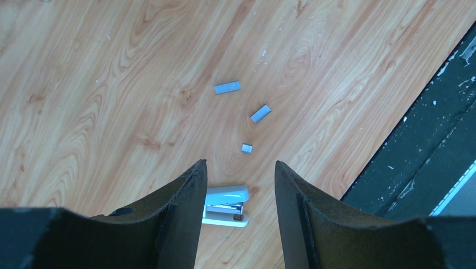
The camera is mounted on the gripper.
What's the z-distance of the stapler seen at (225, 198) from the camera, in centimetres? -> 33.8 cm
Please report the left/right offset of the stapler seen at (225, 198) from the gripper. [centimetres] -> Left 2.3 cm
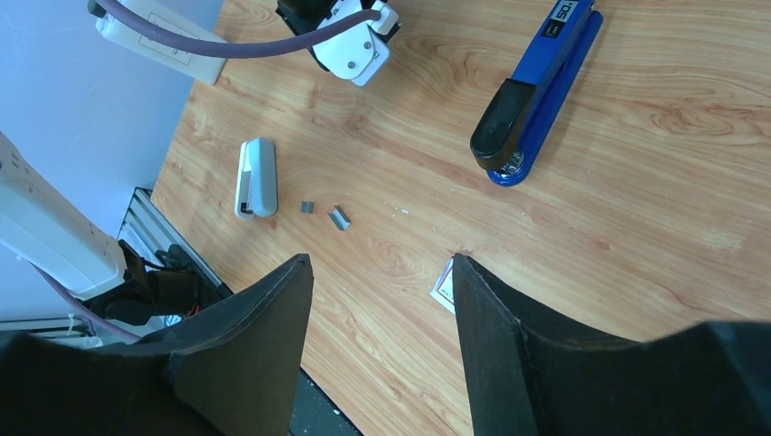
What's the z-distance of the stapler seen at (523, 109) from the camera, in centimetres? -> 27.8 cm
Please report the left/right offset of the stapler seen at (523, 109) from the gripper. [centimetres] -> Right 10.7 cm
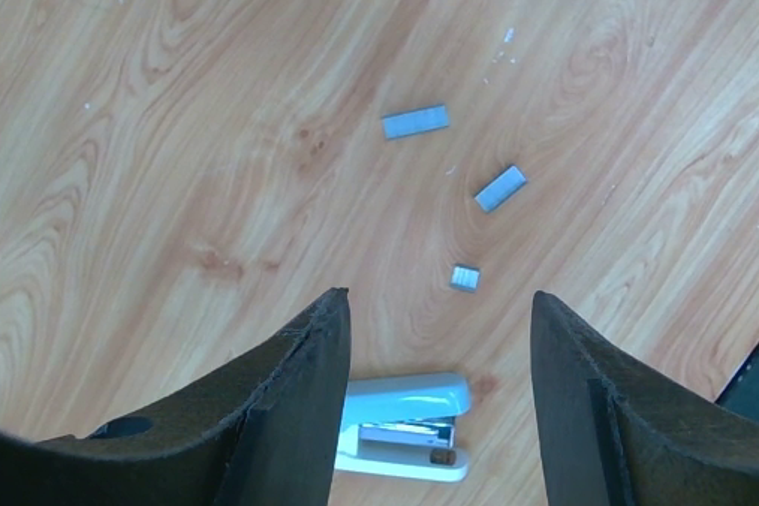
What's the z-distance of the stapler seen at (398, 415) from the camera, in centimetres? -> 35.0 cm
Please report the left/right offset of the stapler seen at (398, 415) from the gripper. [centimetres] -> Left 2.3 cm
